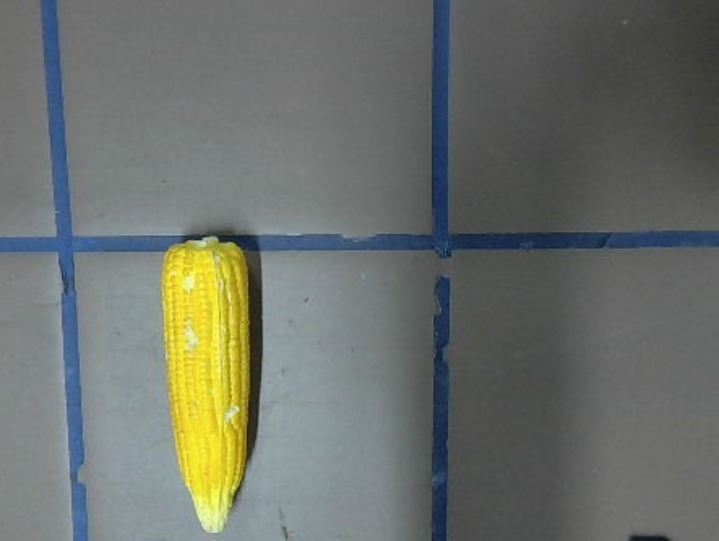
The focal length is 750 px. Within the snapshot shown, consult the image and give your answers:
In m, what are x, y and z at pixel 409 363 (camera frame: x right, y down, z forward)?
(0.032, 0.060, 0.485)

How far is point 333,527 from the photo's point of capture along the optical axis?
499 mm

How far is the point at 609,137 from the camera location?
0.466 m

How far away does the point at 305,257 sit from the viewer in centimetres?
47.6

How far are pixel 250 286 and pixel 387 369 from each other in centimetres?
10.3

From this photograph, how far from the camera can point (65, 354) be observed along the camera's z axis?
19.06 inches

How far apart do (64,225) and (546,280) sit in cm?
30.8

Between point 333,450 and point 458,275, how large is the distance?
0.463ft

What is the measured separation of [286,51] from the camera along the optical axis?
0.459 m

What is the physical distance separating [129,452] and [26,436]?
0.227 feet

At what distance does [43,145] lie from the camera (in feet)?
1.531

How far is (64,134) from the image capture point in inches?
18.34

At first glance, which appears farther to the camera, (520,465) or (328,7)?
(520,465)

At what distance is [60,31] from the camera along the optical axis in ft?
1.501

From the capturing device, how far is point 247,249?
1.560ft

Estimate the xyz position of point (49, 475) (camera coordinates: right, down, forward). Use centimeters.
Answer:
(-20.8, 13.7, 49.5)

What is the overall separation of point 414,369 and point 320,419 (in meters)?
0.070

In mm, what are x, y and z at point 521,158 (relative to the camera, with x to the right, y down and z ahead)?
(100, -69, 468)

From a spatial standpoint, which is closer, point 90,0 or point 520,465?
point 90,0

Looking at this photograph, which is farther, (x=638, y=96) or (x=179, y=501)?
(x=179, y=501)

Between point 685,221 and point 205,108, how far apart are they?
30.6 centimetres
